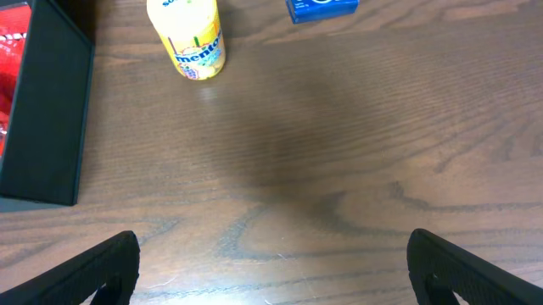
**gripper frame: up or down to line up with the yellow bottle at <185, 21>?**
up

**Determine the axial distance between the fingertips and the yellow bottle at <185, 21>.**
approximately 16.9cm

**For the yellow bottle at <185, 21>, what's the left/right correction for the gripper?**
left 6.8cm

